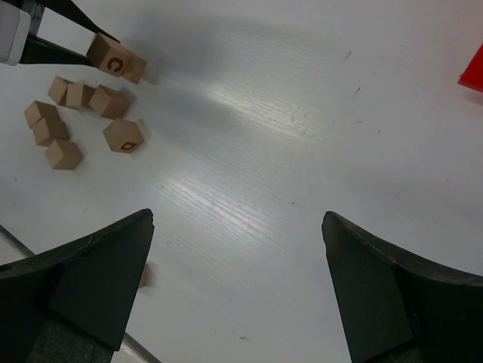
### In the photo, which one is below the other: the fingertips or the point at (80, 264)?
the point at (80, 264)

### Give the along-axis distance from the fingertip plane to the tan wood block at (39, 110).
257 millimeters

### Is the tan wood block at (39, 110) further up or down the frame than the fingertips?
up

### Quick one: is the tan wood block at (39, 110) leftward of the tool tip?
yep

